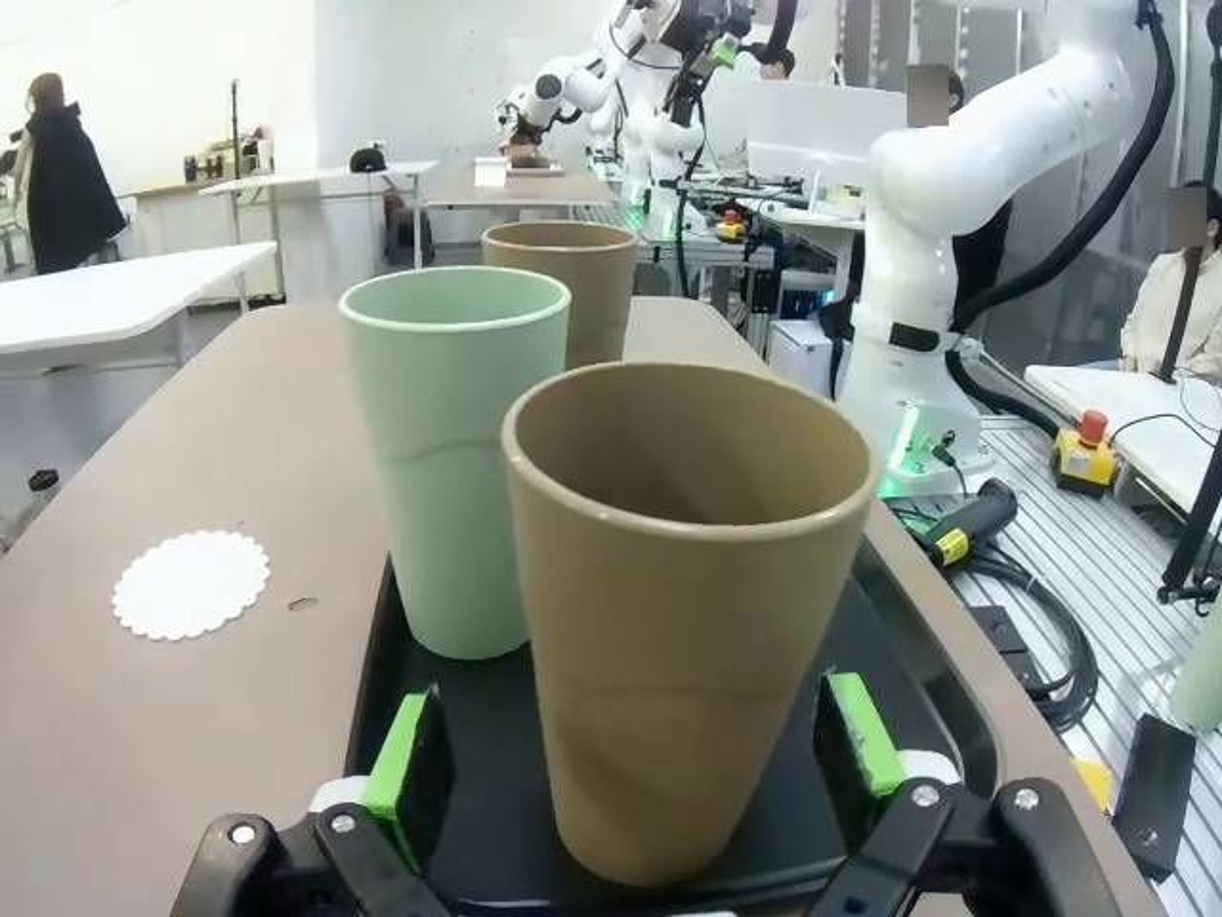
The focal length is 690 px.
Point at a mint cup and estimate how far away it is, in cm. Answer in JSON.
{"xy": [447, 342], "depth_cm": 21.6}
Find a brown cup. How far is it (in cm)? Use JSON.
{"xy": [694, 497], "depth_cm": 20.6}
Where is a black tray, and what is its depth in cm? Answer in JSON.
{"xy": [503, 858], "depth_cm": 21.5}
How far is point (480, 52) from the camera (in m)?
4.333
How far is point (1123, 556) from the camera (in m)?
0.633
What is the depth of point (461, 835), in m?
0.222
